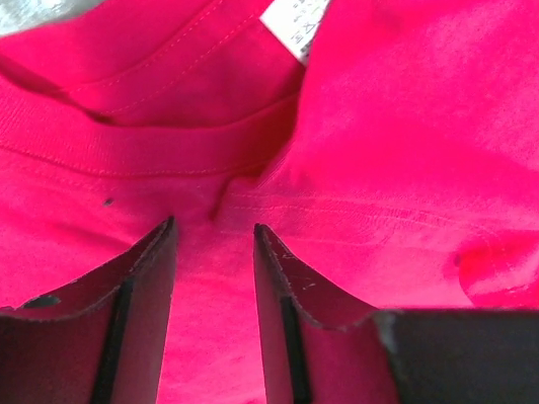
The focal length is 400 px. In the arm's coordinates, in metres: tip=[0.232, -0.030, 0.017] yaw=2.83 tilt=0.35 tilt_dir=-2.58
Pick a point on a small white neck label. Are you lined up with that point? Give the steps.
Small white neck label: at (294, 16)
Spot straight below the gripper: (212, 221)
Offset right in the image ≈ 0.025 m
Offset up in the image ≈ 0.075 m
Image right, in the arm's axes = (cos(yaw), sin(yaw)) = (cos(2.83), sin(2.83)) = (-0.952, 0.307)
Image up, in the arm's axes = (-sin(yaw), cos(yaw)) = (-0.307, -0.952)
Move = offset right · image right + offset up · image up = 0.025 · (-0.952, 0.307) + 0.075 · (-0.307, -0.952) = (-0.047, -0.064) m
New position = tip + move = (0.232, -0.030) + (-0.047, -0.064) = (0.185, -0.094) m
Distance to move = √((-0.047)² + (-0.064)²) = 0.079 m
Lined up (within 0.02 m)? 0.079 ≥ 0.02, so no
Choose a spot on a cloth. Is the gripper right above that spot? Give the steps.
Cloth: at (395, 158)
Spot straight below the gripper: (212, 221)
Offset right in the image ≈ 0.068 m
Offset up in the image ≈ 0.025 m
Image right, in the arm's axes = (cos(yaw), sin(yaw)) = (cos(2.83), sin(2.83)) = (-0.952, 0.307)
Image up, in the arm's axes = (-sin(yaw), cos(yaw)) = (-0.307, -0.952)
Move = offset right · image right + offset up · image up = 0.068 · (-0.952, 0.307) + 0.025 · (-0.307, -0.952) = (-0.072, -0.003) m
New position = tip + move = (0.232, -0.030) + (-0.072, -0.003) = (0.160, -0.033) m
Distance to move = √((-0.072)² + (-0.003)²) = 0.072 m
Lined up (within 0.02 m)? 0.072 ≥ 0.02, so no
